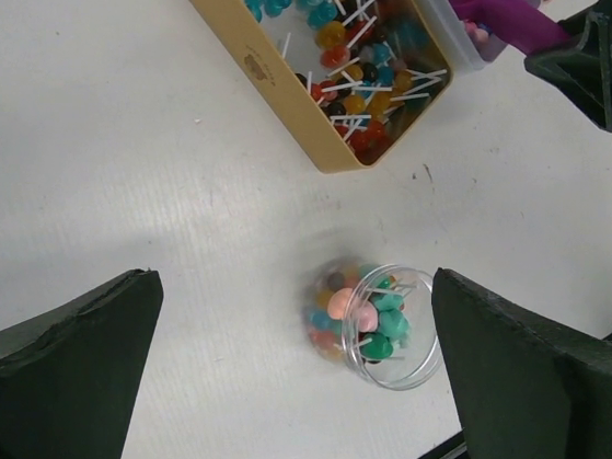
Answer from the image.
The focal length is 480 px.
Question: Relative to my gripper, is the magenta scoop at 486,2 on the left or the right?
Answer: Right.

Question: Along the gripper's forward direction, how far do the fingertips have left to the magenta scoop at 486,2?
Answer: About 25.0 cm.

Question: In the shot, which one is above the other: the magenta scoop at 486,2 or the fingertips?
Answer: The magenta scoop at 486,2.

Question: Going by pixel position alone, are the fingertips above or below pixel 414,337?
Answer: Above.

